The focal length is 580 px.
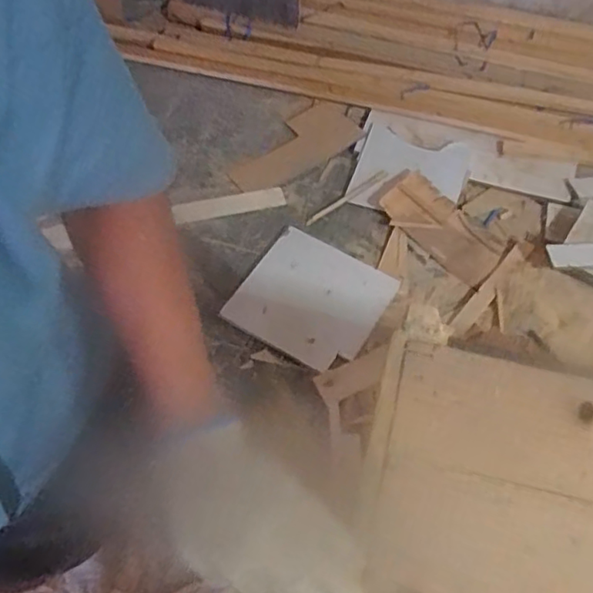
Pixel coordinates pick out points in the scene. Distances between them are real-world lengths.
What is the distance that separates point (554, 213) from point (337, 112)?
30.69 inches

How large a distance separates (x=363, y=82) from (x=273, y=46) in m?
0.388

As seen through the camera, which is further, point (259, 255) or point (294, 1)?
point (294, 1)

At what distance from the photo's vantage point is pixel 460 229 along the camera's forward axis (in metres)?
1.689

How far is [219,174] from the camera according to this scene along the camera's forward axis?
1.885m

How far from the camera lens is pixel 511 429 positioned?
513mm

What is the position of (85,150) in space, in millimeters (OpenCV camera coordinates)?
(-108, -75, 299)

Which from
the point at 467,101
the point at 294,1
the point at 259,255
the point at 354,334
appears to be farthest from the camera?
the point at 294,1

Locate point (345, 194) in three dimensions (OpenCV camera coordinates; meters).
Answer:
(0.151, -0.316, 1.793)

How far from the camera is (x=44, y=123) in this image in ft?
0.851

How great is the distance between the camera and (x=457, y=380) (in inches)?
21.39

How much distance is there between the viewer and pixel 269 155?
191.5 centimetres

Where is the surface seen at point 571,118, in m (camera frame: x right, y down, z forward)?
(0.909, -0.588, 1.904)

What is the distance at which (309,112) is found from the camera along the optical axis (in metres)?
1.998

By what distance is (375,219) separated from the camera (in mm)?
1723

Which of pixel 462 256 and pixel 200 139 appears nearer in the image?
pixel 462 256

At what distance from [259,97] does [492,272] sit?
1.045 meters

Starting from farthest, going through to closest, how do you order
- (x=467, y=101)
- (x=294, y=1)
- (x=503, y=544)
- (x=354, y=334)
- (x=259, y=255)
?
(x=294, y=1) → (x=467, y=101) → (x=259, y=255) → (x=354, y=334) → (x=503, y=544)

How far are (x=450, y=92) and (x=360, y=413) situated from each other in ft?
4.028

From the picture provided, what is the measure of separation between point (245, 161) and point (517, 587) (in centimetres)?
165.0

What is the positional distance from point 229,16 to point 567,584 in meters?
2.238

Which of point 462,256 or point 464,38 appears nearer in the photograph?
point 462,256

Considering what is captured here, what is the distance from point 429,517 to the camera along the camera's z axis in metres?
0.477
